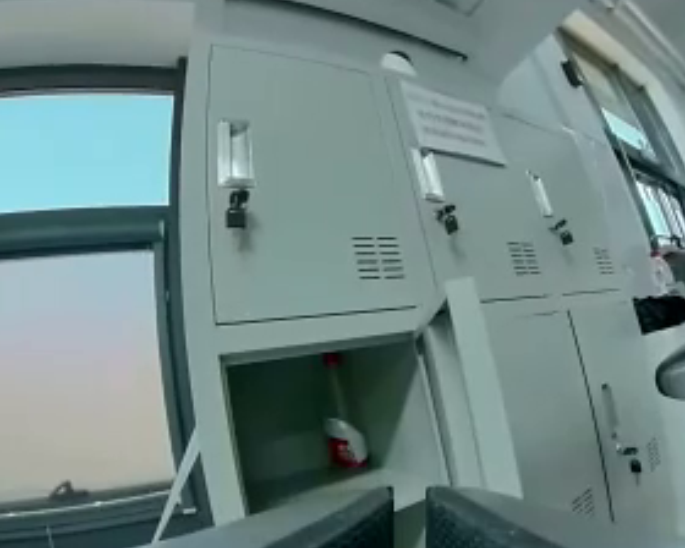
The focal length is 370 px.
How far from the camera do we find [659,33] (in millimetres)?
3750

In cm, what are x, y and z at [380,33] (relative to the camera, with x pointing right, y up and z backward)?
(13.6, 107.8, -151.3)

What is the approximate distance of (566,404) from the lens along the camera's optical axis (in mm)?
523

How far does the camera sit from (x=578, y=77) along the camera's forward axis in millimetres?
2196

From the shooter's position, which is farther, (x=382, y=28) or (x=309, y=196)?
(x=382, y=28)

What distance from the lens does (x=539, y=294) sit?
0.591 m

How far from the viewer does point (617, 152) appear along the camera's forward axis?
9.103 ft

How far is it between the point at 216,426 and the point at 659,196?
4604mm

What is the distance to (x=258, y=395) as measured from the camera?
0.724m

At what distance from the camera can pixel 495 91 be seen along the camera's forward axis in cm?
170.5

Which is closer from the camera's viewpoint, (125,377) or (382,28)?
(125,377)

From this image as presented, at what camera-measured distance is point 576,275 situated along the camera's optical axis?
0.660 m

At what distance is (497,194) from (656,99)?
6633mm

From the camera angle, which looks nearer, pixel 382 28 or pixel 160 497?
pixel 160 497

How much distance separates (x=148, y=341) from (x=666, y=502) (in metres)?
1.470

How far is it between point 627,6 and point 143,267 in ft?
19.866

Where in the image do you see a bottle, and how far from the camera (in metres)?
[343,436], 0.653 metres

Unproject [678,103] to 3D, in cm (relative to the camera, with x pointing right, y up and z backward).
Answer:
(546.5, 307.9, -444.5)
